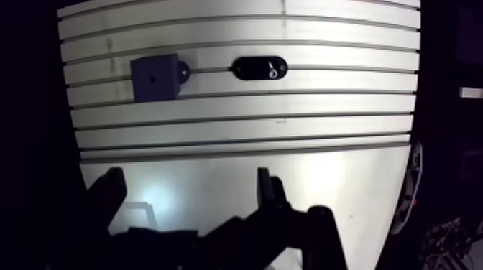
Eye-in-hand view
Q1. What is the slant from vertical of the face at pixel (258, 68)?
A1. 78 degrees

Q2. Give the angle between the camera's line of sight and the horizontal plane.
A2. 71 degrees

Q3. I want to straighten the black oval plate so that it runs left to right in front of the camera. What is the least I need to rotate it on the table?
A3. 1 degree

